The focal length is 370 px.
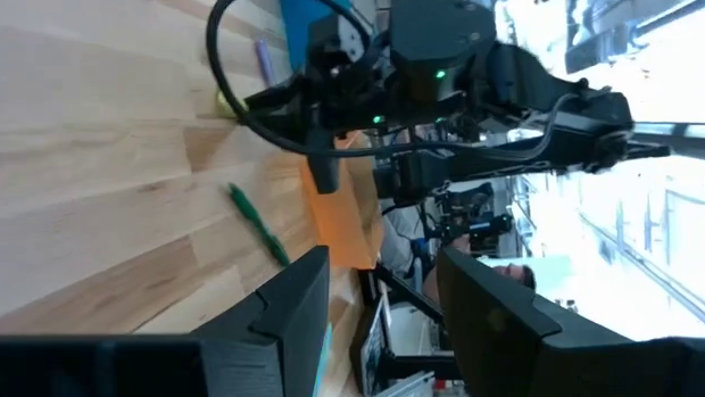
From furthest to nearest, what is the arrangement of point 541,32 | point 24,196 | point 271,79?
point 541,32, point 271,79, point 24,196

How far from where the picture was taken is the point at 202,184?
0.307 metres

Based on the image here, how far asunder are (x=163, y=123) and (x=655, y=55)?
4.352m

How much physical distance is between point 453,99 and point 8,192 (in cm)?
29.1

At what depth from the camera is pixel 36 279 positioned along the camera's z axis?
0.180 m

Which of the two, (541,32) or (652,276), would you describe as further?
(541,32)

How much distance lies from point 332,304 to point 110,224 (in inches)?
14.68

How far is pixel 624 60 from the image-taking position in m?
3.553

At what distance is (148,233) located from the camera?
0.247m

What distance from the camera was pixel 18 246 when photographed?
0.174m

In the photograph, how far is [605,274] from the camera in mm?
3665

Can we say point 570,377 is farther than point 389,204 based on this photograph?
No

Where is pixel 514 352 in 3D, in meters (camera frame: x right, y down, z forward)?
(0.028, 0.027, 0.064)

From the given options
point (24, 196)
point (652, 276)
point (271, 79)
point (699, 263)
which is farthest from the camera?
point (652, 276)

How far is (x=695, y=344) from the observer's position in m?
0.035

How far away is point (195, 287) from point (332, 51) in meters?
0.212

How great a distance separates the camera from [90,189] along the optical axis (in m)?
0.212

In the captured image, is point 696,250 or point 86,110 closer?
point 86,110

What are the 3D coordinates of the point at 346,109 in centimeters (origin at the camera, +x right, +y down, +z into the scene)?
(-0.5, -7.6, 31.9)

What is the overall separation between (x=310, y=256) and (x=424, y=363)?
67.4 centimetres

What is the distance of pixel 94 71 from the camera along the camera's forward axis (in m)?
0.224

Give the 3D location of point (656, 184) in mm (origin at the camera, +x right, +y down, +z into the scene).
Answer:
(2811, -126, 3341)

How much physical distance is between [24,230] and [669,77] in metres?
4.279
